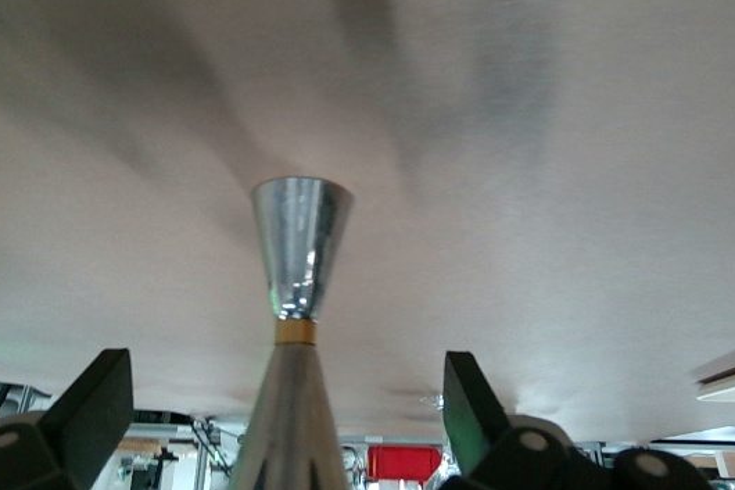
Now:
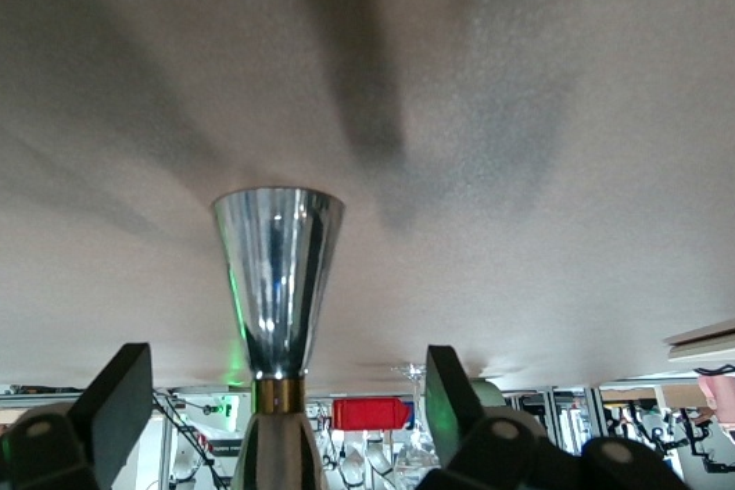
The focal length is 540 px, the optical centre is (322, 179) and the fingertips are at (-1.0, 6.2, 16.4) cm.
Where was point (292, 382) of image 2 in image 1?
[305, 323]
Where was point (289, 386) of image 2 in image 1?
[303, 326]
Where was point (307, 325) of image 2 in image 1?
[318, 274]
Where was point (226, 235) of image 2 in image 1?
[262, 215]
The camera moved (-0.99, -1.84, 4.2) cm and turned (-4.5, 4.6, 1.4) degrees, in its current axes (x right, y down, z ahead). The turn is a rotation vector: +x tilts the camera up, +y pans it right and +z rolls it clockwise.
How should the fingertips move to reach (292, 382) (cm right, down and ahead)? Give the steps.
In image 1: (305, 323)
Lens distortion: small
Without the rotation = (305, 323) rotated by (4.5, -4.6, -1.4) degrees = (265, 280)
Disparity in y = 280 − 382 = -102 px
Pixels from centre = 280 − 179 = 101 px
Depth = (focal length × move down − pixels from centre × move ahead) ÷ disparity = (540 × (-1.84) − 101 × 4.2) ÷ (-102) = (-993.6 − 424.2) ÷ (-102) = -1417.8 ÷ (-102) = 13.9 cm
Right of the camera = (x − centre x) × depth ÷ focal length = (292 − 322) × 13.9 ÷ 540 = -0.8 cm
Down from the camera = (y − centre y) × depth ÷ focal length = (382 − 179) × 13.9 ÷ 540 = 5.2 cm
From the fingertips = (right, down, depth) − fingertips = (-0.8, 5.2, 13.9) − (-1.0, 6.2, 16.4) = (0.2, -1.0, -2.5) cm
Between the fingers? maybe
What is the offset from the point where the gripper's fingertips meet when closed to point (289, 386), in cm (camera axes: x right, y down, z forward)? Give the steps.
In image 1: (303, 326)
Lens distortion: small
Without the rotation = (303, 326) rotated by (4.5, -4.6, -1.4) degrees = (263, 283)
Disparity in y = 283 − 386 = -103 px
Pixels from centre = 283 − 179 = 104 px
Depth = (focal length × move down − pixels from centre × move ahead) ÷ disparity = (540 × (-1.84) − 104 × 4.2) ÷ (-103) = (-993.6 − 436.8) ÷ (-103) = -1430.4 ÷ (-103) = 13.9 cm
Right of the camera = (x − centre x) × depth ÷ focal length = (289 − 322) × 13.9 ÷ 540 = -0.8 cm
Down from the camera = (y − centre y) × depth ÷ focal length = (386 − 179) × 13.9 ÷ 540 = 5.3 cm
From the fingertips = (right, down, depth) − fingertips = (-0.8, 5.3, 13.9) − (-1.0, 6.2, 16.4) = (0.2, -0.9, -2.5) cm
Between the fingers? maybe
